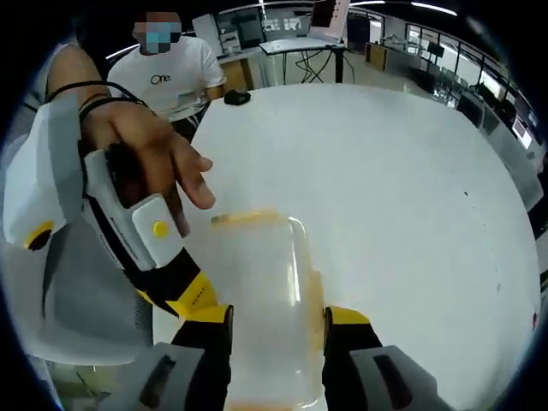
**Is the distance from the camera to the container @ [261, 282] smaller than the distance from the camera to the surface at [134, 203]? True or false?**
False

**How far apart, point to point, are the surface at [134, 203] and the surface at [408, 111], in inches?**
I'd say 25 in.

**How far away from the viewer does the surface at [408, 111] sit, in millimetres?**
It's 358 mm away.

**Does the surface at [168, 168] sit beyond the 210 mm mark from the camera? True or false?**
False

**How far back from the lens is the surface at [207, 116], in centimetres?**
That's 44 cm.

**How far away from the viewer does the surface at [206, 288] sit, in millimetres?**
Close to 103 mm.

